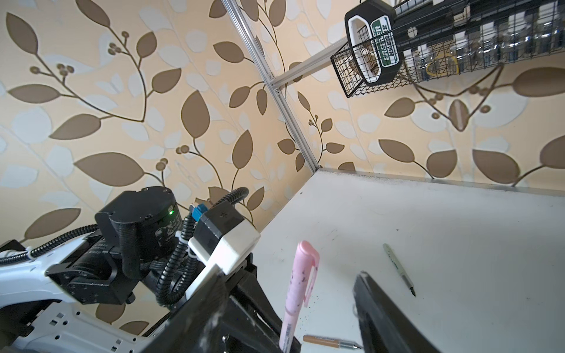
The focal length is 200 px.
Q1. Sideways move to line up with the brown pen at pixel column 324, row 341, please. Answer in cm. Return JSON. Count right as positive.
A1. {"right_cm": 7.4}

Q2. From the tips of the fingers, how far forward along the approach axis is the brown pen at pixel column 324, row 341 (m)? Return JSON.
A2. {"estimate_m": 0.153}

